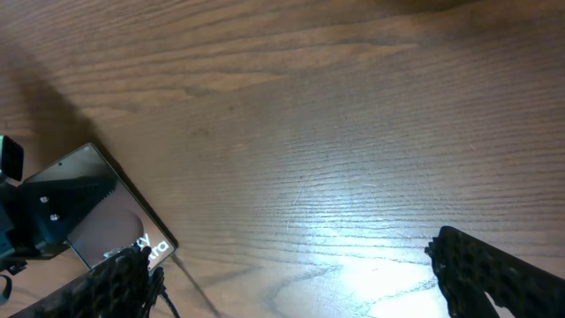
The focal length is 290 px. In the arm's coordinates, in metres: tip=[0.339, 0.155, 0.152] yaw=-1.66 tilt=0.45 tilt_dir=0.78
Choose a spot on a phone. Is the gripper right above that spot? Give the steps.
Phone: pixel (122, 223)
Going straight down, the gripper lands at: (345, 173)
Gap right in the picture ≈ -0.238 m
Gap up in the picture ≈ -0.071 m
Picture right, in the arm's axes = (cos(yaw), sin(yaw)) = (cos(-1.66), sin(-1.66)) = (-0.089, -0.996)
Picture up, in the arm's axes = (-sin(yaw), cos(yaw)) = (0.996, -0.089)
Move = gap right × picture right + gap up × picture up = -0.238 × (-0.089, -0.996) + (-0.071) × (0.996, -0.089) = (-0.050, 0.243) m
Goal = tip + move = (0.339, 0.155) + (-0.050, 0.243) = (0.289, 0.398) m
Length of the move = √((-0.050)² + 0.243²) = 0.248 m
Lined up (within 0.02 m)? 0.248 ≥ 0.02, so no
